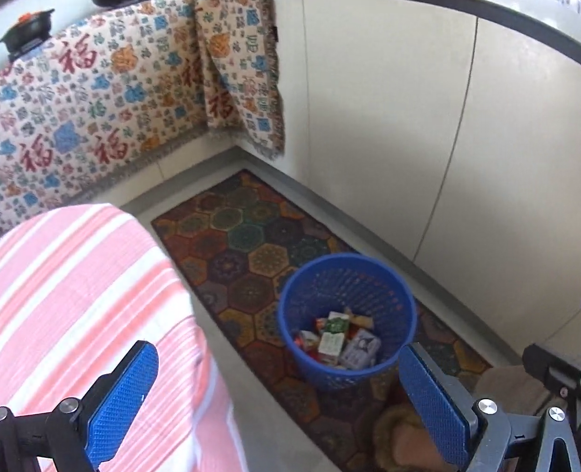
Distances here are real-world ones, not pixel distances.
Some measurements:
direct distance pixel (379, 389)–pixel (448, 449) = 0.62 m
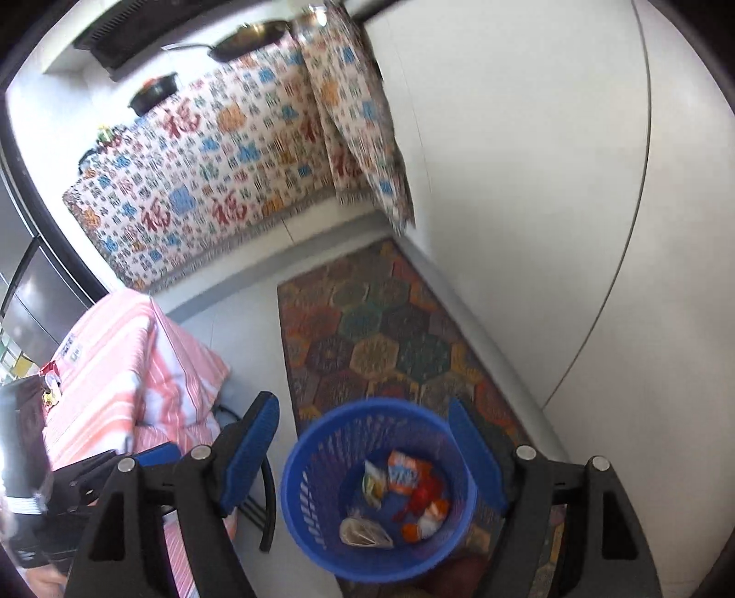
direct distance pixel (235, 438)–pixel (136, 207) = 1.02 m
